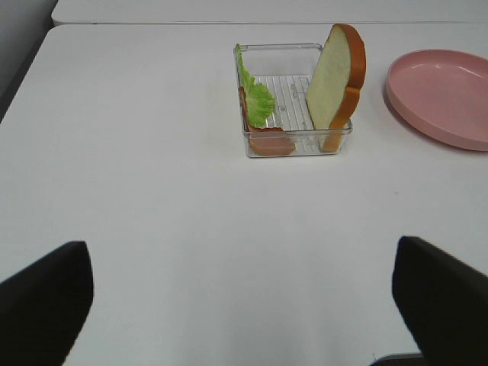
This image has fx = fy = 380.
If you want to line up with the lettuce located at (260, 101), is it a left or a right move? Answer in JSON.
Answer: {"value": "right"}
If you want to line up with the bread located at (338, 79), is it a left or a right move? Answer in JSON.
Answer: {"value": "right"}
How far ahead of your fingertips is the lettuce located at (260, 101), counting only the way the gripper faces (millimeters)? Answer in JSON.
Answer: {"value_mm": 422}
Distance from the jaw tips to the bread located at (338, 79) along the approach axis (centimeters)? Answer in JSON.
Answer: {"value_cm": 34.7}
